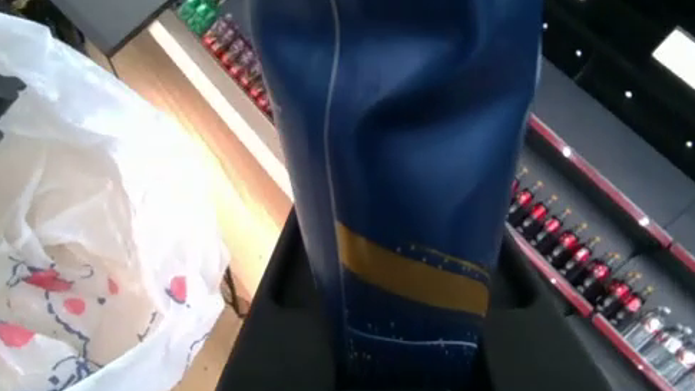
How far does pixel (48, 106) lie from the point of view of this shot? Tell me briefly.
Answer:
Close to 33.1 cm.
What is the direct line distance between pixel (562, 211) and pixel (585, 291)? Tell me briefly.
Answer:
Straight line: 31.2 cm.
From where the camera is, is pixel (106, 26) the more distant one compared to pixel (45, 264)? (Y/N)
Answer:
Y.
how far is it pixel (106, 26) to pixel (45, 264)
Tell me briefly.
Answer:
About 36.4 cm.
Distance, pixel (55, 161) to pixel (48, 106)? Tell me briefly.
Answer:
Straight line: 6.0 cm.
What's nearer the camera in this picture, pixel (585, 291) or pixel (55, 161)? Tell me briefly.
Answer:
Pixel (55, 161) is the nearer one.
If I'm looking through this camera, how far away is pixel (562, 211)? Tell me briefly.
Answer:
It's roughly 183.4 cm from the lens.
